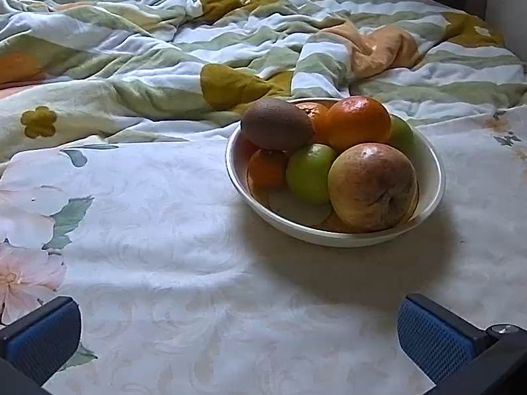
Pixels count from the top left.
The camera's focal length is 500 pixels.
### width of the kiwi more than 0.1 metres? Write 1 for yes and 0 for no.
0

### Measured from the floral cloth @ (173, 289), is the large reddish-yellow apple up or down in the camera frame?
up

### To place the large reddish-yellow apple at the kiwi, which direction across the image would it travel, left or right?
left

### Reply with right or left: which side of the large reddish-yellow apple is the floral cloth @ (173, 289) on in the image?
left

### For a robot that picked up the kiwi, which way would it carry it to reach the white bowl @ (431, 189), left or right in the frame?
right

### Going by the picture alone, is the large reddish-yellow apple up or down from the kiwi? One word.
down

